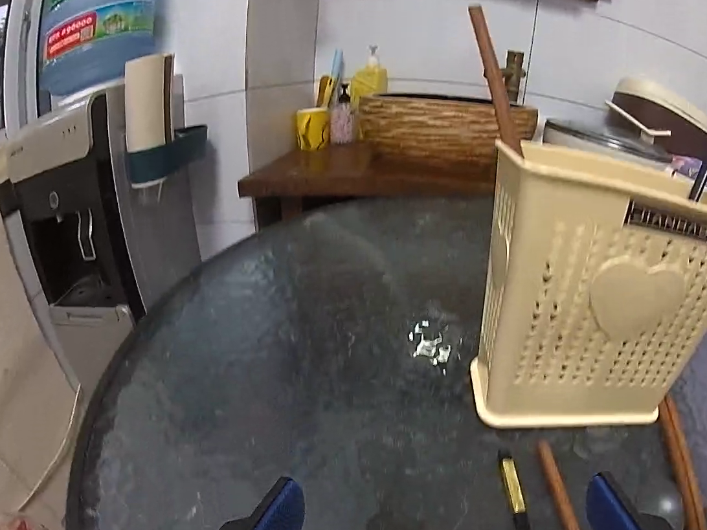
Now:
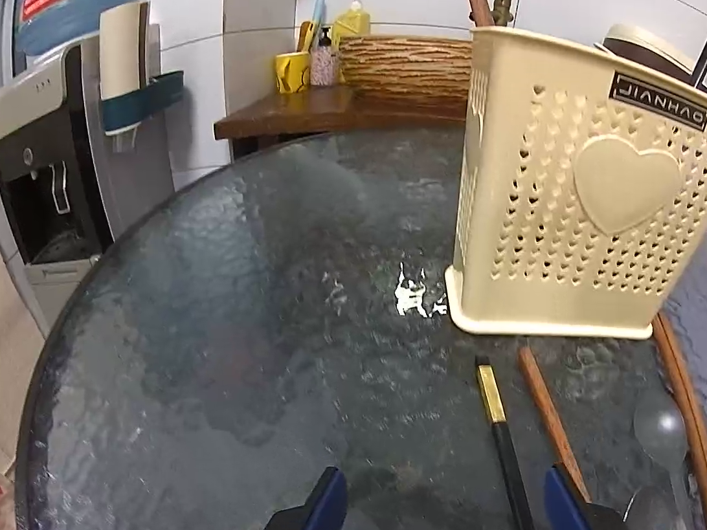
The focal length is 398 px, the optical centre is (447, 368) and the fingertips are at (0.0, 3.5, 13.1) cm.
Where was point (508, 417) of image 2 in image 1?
[527, 505]
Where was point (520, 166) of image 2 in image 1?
[542, 290]
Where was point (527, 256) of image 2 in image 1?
[546, 362]
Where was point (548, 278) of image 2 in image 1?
[564, 379]
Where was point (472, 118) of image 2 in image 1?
[498, 236]
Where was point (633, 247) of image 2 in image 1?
[641, 348]
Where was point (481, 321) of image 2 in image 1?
[503, 417]
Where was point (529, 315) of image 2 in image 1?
[547, 410]
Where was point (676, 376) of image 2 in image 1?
[677, 459]
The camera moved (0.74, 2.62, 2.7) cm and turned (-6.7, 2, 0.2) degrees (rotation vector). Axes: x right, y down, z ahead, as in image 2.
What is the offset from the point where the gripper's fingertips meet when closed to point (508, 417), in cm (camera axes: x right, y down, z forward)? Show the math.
Match in image 1: (527, 505)
Lens distortion: too large to triangulate
Depth ≈ 18.5 cm
Right of the camera = (x - centre x) · depth / focal length = (508 - 447) · 18.5 / 398 = 2.8 cm
Down from the camera = (y - centre y) · depth / focal length = (417 - 368) · 18.5 / 398 = 2.3 cm
From the fingertips = (right, down, depth) - fingertips = (2.8, 2.3, 18.5) - (0.0, 3.5, 13.1) = (2.8, -1.2, 5.4) cm
Between the fingers? no
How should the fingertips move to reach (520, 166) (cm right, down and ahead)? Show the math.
Match in image 1: (542, 290)
Lens distortion: too large to triangulate
Depth ≈ 14.7 cm
Right of the camera ≈ 3.0 cm
Down from the camera ≈ -8.3 cm
From the fingertips = (right, down, depth) - fingertips = (3.0, -8.3, 14.7) - (0.0, 3.5, 13.1) = (3.0, -11.8, 1.6) cm
Between the fingers? no
